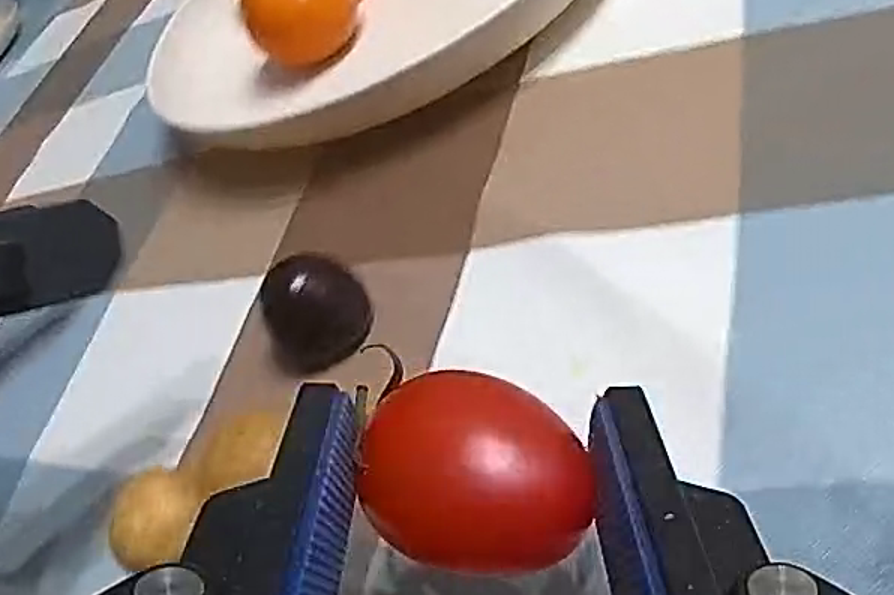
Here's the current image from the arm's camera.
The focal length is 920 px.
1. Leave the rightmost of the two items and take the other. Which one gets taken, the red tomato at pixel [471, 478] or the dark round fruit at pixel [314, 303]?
The dark round fruit.
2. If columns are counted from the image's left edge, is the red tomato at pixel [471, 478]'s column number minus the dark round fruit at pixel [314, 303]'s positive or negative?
Positive.
